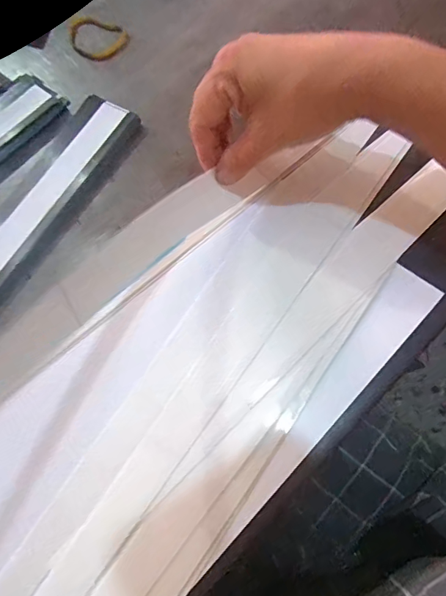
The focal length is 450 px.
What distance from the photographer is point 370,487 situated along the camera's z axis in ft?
1.302

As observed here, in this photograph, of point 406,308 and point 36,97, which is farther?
point 36,97

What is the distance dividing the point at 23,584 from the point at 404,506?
11.70 inches

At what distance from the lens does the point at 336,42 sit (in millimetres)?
238

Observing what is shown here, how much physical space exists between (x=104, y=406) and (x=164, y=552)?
8.9cm

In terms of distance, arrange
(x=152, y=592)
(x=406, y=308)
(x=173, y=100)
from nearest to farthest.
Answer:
(x=152, y=592) < (x=406, y=308) < (x=173, y=100)

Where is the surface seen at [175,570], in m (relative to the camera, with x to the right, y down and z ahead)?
(-0.026, 0.149, 0.248)

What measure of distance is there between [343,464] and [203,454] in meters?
0.190

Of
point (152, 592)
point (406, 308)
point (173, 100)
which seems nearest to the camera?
point (152, 592)

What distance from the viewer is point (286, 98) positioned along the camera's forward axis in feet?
0.829

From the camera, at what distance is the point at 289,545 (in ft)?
1.318

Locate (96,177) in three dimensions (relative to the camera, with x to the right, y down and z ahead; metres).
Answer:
(-0.096, -0.091, 0.344)

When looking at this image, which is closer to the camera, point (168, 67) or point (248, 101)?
point (248, 101)

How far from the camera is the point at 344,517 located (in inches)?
15.61

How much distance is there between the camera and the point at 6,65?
388 millimetres

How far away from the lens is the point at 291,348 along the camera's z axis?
11.57 inches

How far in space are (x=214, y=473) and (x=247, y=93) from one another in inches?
8.67

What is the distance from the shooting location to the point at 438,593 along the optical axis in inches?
9.19

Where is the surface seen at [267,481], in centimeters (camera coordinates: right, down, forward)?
(2.6, 10.7, 26.5)

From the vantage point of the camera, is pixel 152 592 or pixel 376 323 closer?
pixel 152 592

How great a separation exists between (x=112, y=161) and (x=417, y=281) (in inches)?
9.35

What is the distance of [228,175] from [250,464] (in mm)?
185

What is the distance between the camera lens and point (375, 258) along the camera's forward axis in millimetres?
307
